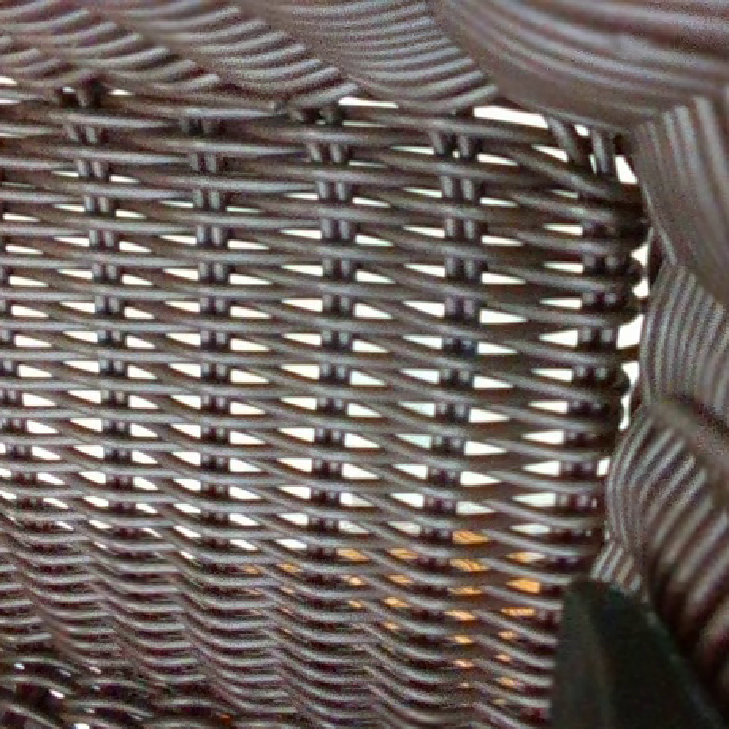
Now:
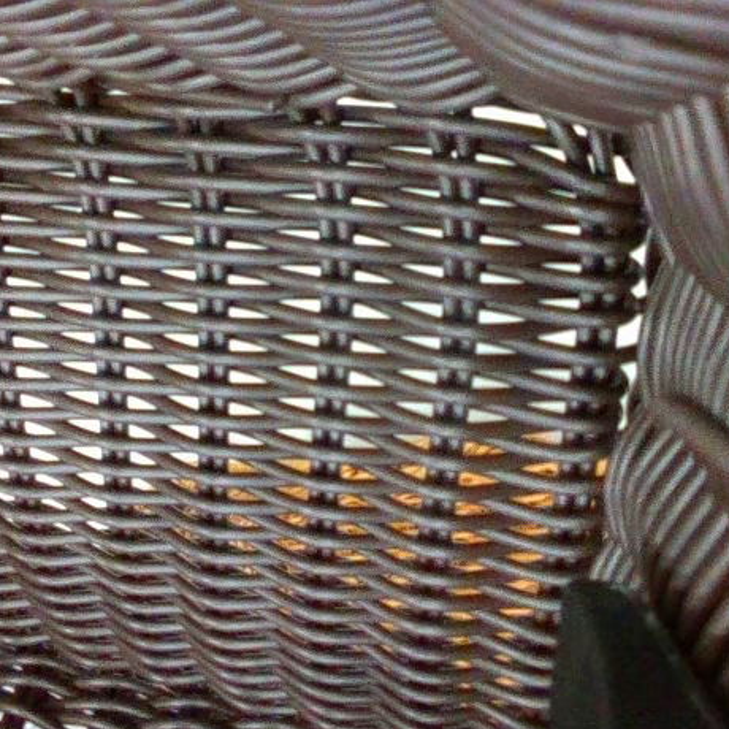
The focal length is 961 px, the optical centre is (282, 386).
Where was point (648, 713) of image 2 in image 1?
on the gripper
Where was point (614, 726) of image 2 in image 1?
on the gripper
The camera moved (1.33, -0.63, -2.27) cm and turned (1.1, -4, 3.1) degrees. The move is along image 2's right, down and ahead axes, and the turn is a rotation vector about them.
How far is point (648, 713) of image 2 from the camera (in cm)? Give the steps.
Same point in image 1: it moves with the camera, so can't triangulate
Depth by eye: about 9.2 cm
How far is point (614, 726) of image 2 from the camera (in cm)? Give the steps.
Same point in image 1: it moves with the camera, so can't triangulate
Depth by eye: about 9.0 cm
